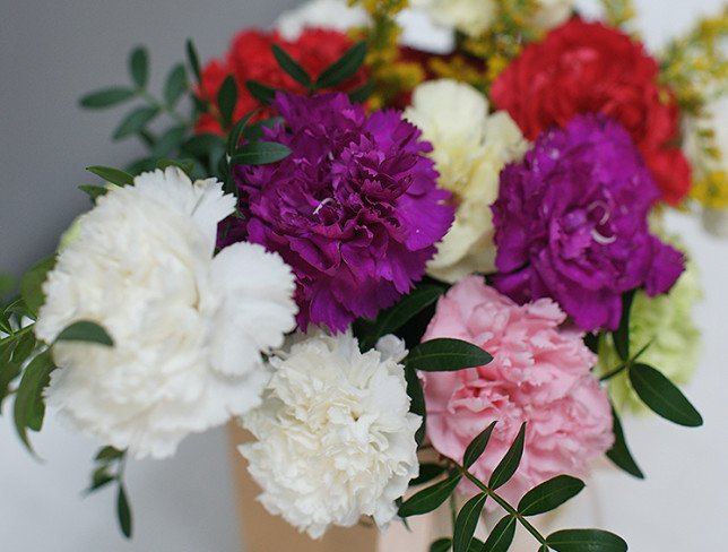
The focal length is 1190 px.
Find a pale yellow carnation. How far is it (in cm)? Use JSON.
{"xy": [466, 167], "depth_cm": 39.4}
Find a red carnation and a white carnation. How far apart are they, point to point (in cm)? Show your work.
Red carnation: pixel (597, 88), depth ≈ 43.6 cm
White carnation: pixel (162, 315), depth ≈ 28.0 cm
Difference across the image ≈ 15.4 cm
Depth difference = 43.6 - 28.0 = 15.6 cm
Straight-line distance = √(difference across the image² + depth difference²) = √(15.4² + 15.6²) = 21.9 cm
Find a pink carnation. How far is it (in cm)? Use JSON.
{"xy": [516, 387], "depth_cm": 34.9}
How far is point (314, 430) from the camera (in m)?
0.325
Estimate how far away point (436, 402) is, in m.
0.355
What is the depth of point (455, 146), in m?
0.401
